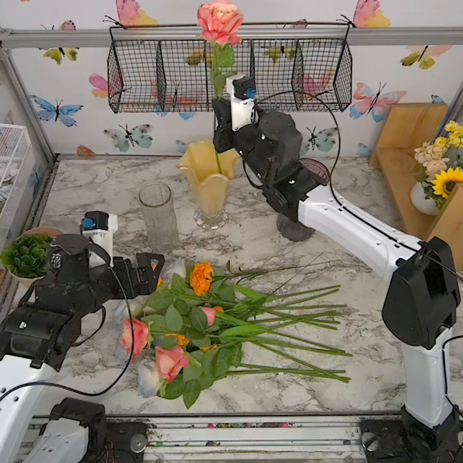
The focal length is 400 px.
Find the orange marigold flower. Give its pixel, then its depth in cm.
(201, 274), 88.0 cm
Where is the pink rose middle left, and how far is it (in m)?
(136, 332), 0.766 m
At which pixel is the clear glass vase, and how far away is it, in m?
(156, 198), 0.955 m
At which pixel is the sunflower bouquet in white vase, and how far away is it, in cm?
(438, 176), 83.8 cm
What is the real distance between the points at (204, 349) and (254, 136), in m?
0.43
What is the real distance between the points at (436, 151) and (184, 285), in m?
0.63
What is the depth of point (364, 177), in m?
1.19
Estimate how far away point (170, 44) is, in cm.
95.2
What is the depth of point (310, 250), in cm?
102.5
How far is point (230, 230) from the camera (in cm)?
107.0
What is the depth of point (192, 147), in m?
0.95
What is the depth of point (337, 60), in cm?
98.3
